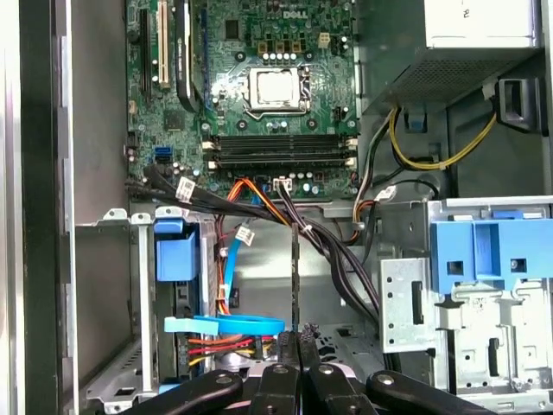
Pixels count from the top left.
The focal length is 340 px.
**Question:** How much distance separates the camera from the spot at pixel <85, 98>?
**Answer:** 27.6 cm

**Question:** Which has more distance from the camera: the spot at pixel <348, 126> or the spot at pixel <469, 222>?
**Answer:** The spot at pixel <348, 126>

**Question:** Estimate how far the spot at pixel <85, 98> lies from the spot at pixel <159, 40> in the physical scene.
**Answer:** 11.7 cm

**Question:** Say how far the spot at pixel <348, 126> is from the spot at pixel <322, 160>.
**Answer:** 5.3 cm

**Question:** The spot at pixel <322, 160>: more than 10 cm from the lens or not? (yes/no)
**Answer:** Yes

